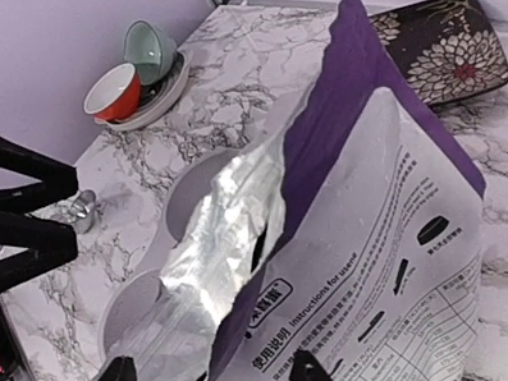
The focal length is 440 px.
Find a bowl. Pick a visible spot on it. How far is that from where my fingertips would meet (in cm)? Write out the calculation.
Where the fingertips would meet: pixel (212, 374), depth ~ 9.4 cm
Bowl: pixel (111, 100), depth ~ 78.3 cm
Forward = object depth - fingertip depth = 78.3 - 9.4 = 68.9 cm
Right of the fingertips ~ -17.5 cm
Down from the fingertips ~ -14.3 cm
Total distance = sqrt(forward**2 + right**2 + down**2) = sqrt(68.9**2 + (-17.5)**2 + (-14.3)**2) = 72.5 cm
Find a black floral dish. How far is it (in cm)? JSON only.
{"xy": [442, 40], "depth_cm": 49.0}
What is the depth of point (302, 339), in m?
0.162
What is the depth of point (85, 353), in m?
0.495
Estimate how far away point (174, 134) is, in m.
0.684
